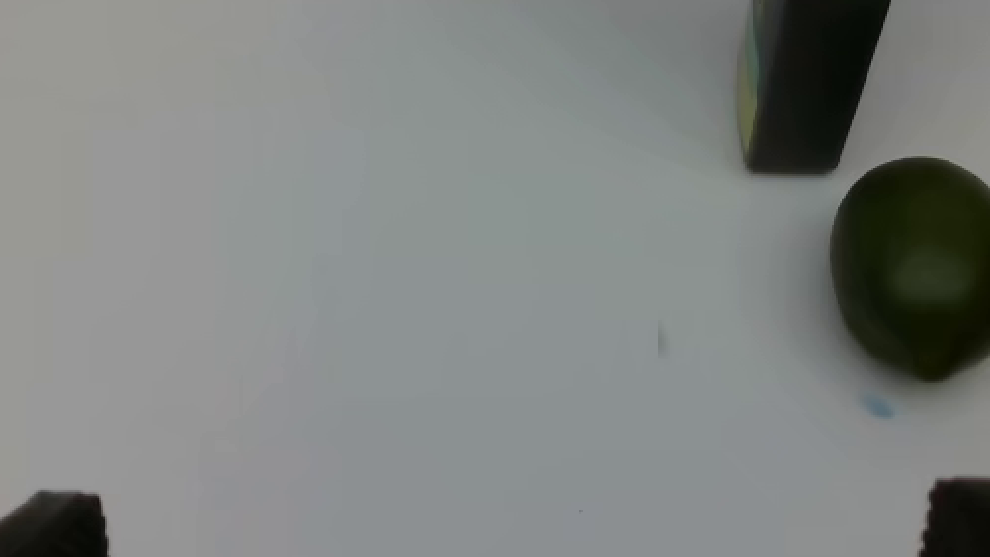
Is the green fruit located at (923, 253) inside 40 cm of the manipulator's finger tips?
yes
